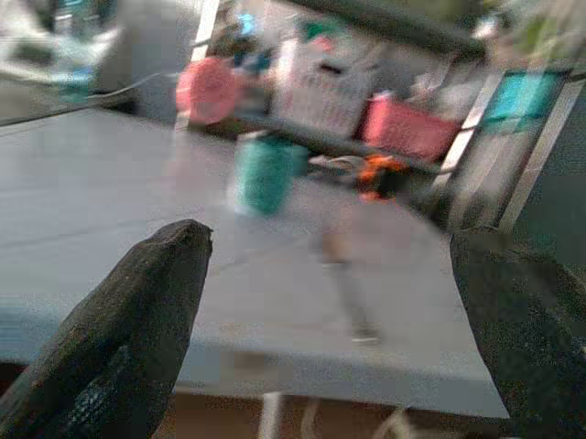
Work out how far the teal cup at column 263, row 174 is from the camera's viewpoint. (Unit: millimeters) 490 mm.
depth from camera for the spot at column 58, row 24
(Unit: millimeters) 948 mm.
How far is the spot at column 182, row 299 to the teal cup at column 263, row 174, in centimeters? 41.4 cm.
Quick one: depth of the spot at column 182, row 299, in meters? 0.082 m.
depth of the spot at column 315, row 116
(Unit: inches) 38.4 in.
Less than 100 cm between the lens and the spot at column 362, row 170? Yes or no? Yes.
